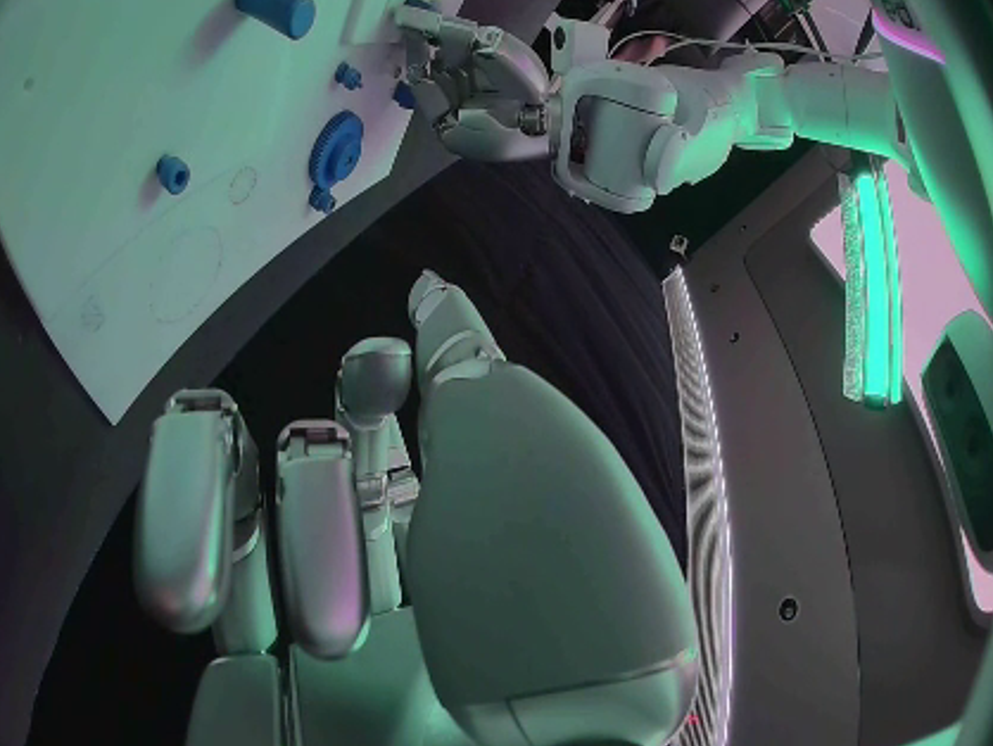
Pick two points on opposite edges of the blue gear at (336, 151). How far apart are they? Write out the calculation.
Physical span ≈ 5.9 cm
Edge pixels: (319, 187), (355, 115)
Apparent span = √((355 - 319)² + (187 - 115)²) = 80 px
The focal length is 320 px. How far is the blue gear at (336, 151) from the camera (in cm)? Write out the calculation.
Distance from the camera = focal length · physical span / apparent span = 320 · 5.9 / 80 = 23.6 cm
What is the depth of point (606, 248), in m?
1.920
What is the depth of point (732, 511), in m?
1.153
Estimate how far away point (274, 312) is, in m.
0.341
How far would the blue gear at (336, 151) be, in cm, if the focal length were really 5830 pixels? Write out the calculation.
Distance from the camera = focal length · physical span / apparent span = 5830 · 5.9 / 80 = 430.0 cm
